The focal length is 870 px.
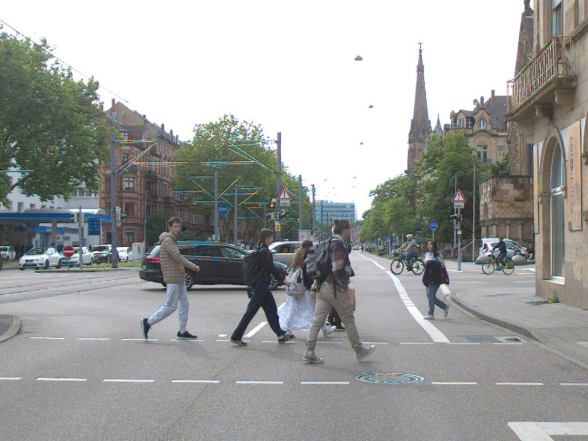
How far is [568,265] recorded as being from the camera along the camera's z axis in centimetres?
1922

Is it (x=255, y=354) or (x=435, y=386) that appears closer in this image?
(x=435, y=386)

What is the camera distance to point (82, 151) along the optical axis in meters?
76.9

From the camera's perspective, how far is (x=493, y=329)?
15.7 m

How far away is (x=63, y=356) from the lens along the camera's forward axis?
1138 cm

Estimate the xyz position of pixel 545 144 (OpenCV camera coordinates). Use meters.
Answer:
(6.26, -1.82, 21.36)

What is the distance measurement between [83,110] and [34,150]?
6.57 m

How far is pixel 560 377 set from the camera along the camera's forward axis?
31.3ft

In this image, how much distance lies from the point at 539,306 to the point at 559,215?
11.2ft

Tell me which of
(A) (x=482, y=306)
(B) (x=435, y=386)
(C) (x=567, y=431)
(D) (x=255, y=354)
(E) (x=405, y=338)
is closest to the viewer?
(C) (x=567, y=431)

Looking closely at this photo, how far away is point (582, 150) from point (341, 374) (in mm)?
10279

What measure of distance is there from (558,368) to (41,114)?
224 feet

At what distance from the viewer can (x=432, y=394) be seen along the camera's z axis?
27.9ft

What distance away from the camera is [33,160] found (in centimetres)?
7684

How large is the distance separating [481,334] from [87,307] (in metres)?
10.0

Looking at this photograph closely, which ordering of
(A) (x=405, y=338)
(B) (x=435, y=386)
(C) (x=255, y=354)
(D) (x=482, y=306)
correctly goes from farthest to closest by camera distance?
(D) (x=482, y=306) > (A) (x=405, y=338) > (C) (x=255, y=354) > (B) (x=435, y=386)

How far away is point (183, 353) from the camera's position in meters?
11.7

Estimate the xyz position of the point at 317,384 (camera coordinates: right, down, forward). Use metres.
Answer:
(0.24, 1.64, 9.16)

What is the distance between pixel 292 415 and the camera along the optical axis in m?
7.55

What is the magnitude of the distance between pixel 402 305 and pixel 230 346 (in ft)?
34.2

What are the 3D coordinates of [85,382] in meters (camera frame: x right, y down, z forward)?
(-2.16, 1.61, 9.30)

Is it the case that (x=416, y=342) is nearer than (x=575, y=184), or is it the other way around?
(x=416, y=342)

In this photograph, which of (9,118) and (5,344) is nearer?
(5,344)
